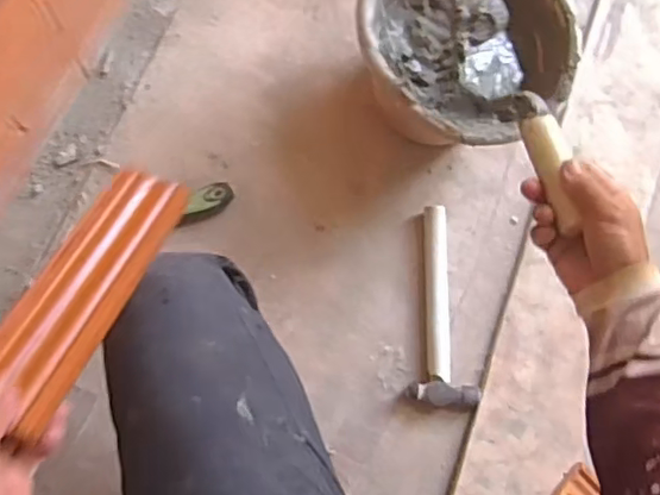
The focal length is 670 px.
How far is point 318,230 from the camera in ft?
2.913

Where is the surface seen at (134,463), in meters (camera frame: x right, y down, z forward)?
(-0.164, 0.182, 0.558)

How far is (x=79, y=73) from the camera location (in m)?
0.874

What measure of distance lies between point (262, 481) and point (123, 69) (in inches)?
23.52

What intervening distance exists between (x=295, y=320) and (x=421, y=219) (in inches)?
8.42

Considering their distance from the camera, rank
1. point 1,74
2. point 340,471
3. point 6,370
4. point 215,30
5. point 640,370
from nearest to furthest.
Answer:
1. point 6,370
2. point 640,370
3. point 1,74
4. point 340,471
5. point 215,30

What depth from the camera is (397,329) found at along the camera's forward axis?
0.870 m

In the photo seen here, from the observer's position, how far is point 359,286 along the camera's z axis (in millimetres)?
875

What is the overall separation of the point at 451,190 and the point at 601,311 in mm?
382

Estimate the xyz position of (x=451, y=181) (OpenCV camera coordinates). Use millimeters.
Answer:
(161, -87, 907)

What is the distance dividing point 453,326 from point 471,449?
0.154 metres

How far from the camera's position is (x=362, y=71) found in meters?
0.906

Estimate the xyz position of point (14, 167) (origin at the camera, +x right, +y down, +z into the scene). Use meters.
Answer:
(-0.387, -0.098, 0.819)

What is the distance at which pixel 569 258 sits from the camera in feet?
1.921

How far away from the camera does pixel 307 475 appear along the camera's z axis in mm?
557

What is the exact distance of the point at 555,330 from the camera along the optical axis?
2.905ft

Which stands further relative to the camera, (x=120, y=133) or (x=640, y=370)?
(x=120, y=133)

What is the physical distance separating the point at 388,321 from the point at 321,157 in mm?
232

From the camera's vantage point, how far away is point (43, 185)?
0.853 meters

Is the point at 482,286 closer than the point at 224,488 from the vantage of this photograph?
No

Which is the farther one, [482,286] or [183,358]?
[482,286]

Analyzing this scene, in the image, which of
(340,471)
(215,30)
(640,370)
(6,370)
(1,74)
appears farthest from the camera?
(215,30)

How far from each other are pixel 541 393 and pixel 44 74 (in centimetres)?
72.5
